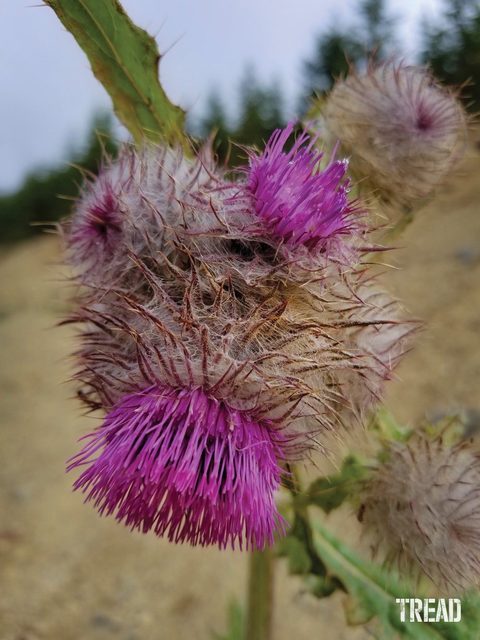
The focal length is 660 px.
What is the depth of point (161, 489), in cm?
13.1
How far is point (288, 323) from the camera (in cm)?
14.0
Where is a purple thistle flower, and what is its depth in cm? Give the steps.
Position in the image: (186, 469)
Opposite edges: (84, 436), (272, 492)
Apparent span = sqrt((272 - 84)^2 + (492 - 436)^2) = 196 px
Physical span: about 3.9 cm
Distance = focal length * physical span / apparent span = 660 * 3.9 / 196 = 13.1 cm
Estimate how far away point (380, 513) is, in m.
0.167
